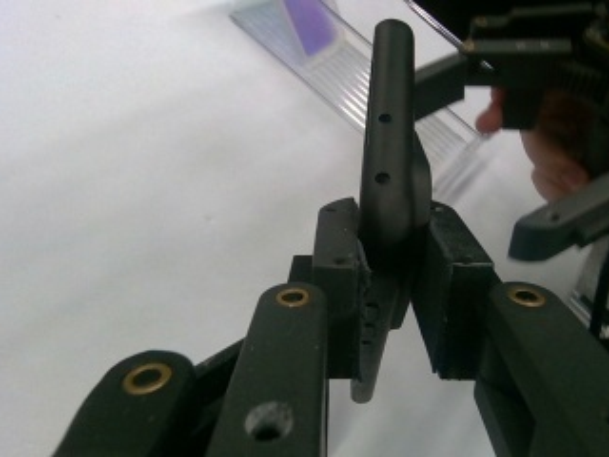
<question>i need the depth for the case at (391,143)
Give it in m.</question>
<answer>The case at (391,143) sits about 0.097 m away.</answer>
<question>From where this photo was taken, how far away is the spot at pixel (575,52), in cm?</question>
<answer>17.4 cm, roughly.</answer>
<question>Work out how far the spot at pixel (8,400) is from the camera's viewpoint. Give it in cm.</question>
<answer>The spot at pixel (8,400) sits about 20.2 cm away.</answer>
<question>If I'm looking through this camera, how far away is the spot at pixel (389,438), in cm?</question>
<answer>Roughly 24.2 cm from the viewpoint.</answer>
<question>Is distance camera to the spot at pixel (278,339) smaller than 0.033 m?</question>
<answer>no</answer>
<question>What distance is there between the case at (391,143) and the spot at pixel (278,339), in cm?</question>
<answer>Close to 5.6 cm.</answer>
